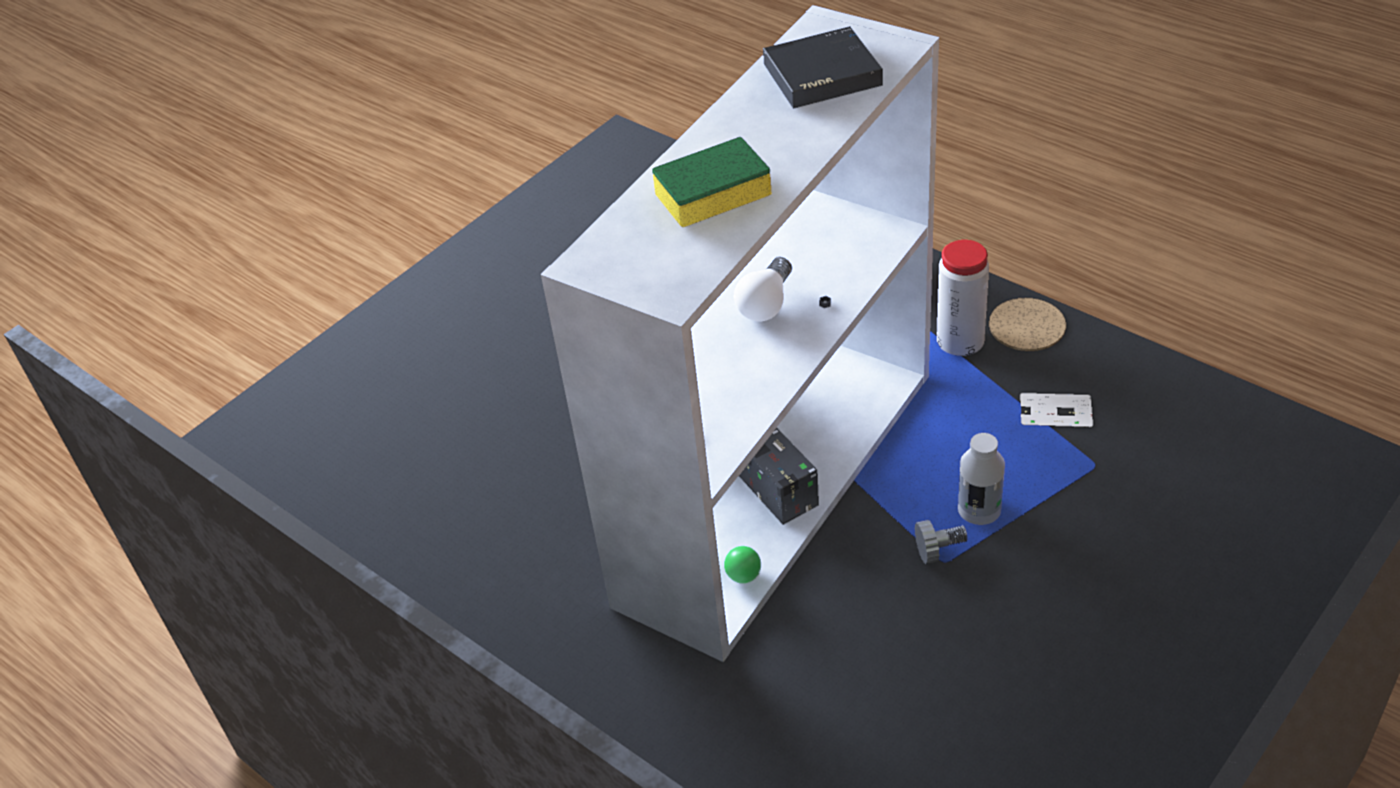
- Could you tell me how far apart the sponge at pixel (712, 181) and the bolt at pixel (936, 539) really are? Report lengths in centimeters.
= 54
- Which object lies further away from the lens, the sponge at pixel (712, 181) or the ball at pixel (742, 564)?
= ball
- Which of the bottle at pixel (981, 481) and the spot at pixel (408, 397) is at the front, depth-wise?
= bottle at pixel (981, 481)
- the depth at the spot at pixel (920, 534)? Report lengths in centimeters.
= 174
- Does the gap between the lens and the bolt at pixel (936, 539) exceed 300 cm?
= no
